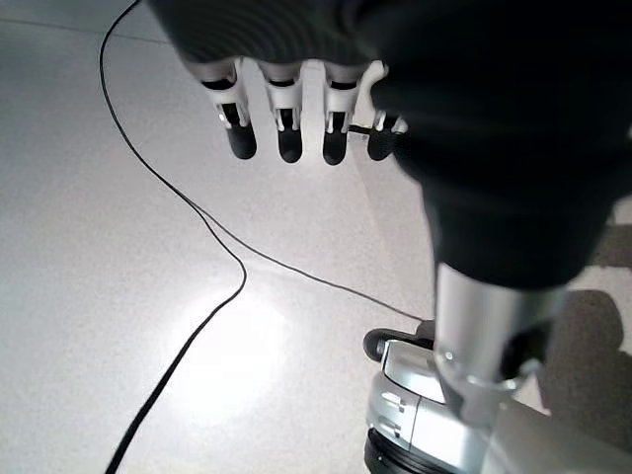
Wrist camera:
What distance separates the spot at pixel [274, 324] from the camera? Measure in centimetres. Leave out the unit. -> 60.5
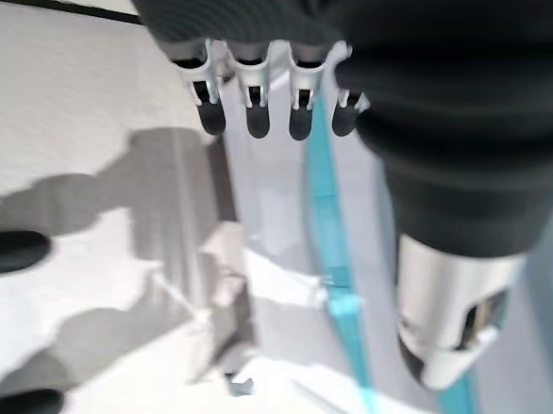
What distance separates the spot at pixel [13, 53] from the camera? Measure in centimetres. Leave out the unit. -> 52.6
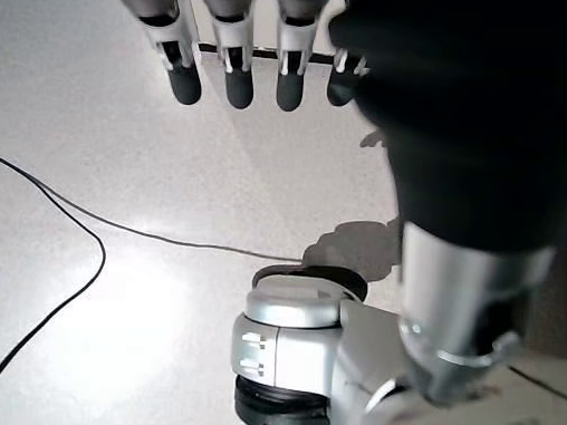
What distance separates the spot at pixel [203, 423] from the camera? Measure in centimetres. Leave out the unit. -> 53.9
